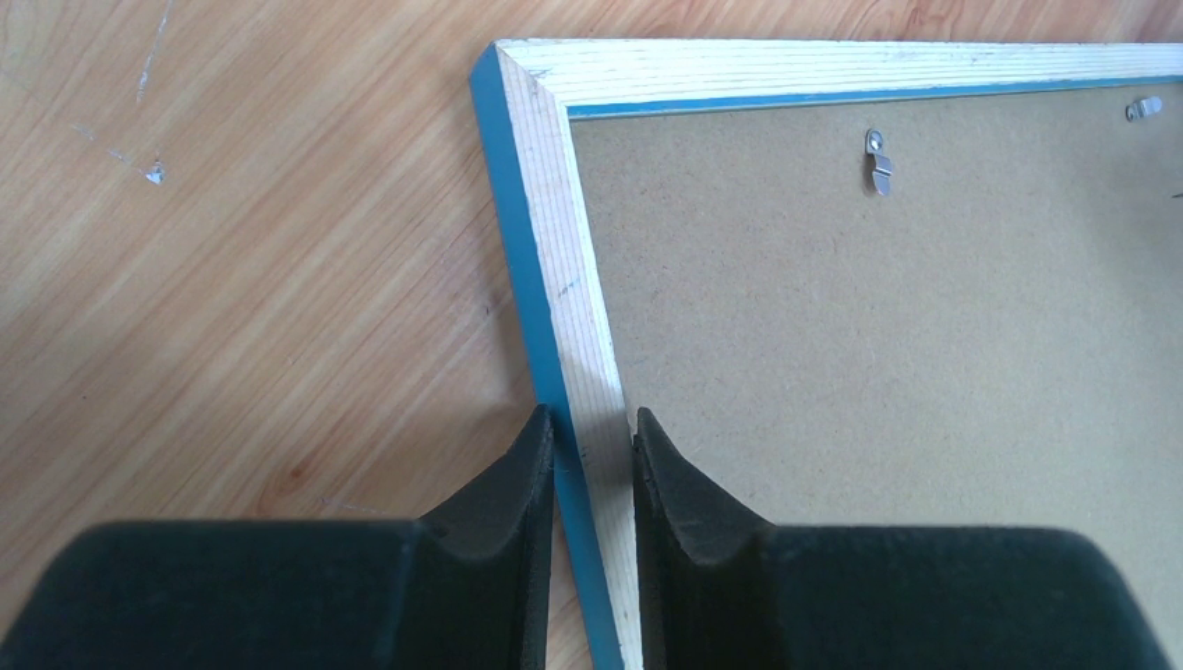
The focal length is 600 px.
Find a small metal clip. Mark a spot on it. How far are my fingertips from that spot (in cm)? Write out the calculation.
Where the fingertips would meet: at (599, 416), depth ~ 14.9 cm
Small metal clip: at (880, 164), depth ~ 19.3 cm
Ahead = object depth - fingertip depth = 19.3 - 14.9 = 4.4 cm
Right of the fingertips ~ 9.1 cm
Down from the fingertips ~ -7.6 cm
Distance = sqrt(ahead**2 + right**2 + down**2) = sqrt(4.4**2 + 9.1**2 + (-7.6)**2) = 12.6 cm
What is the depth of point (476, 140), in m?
0.146
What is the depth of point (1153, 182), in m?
0.288
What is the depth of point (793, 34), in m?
0.191
